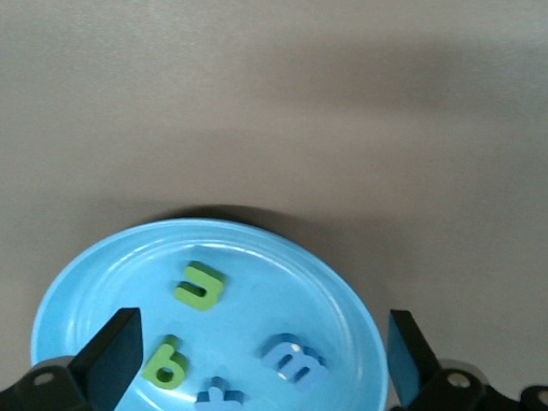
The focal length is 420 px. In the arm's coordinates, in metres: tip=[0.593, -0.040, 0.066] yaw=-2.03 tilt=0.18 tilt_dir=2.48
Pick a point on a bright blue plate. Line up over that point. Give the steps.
Bright blue plate: at (266, 263)
Spot straight below the gripper: (276, 258)
Offset right in the picture ≈ -0.006 m
Offset up in the picture ≈ -0.004 m
Picture right, in the arm's axes = (cos(yaw), sin(yaw)) = (cos(-2.03), sin(-2.03)) = (-0.443, -0.896)
Picture up, in the arm's axes = (-sin(yaw), cos(yaw)) = (0.896, -0.443)
Move = offset right * picture right + offset up * picture up = -0.006 * (-0.443, -0.896) + (-0.004) * (0.896, -0.443) = (-0.001, 0.007) m
New position = tip + move = (0.593, -0.040) + (-0.001, 0.007) = (0.592, -0.033) m
Length of the move = sqrt((-0.001)^2 + 0.007^2) = 0.007 m
Lined up to begin with (within 0.02 m)? 0.007 < 0.02, so yes
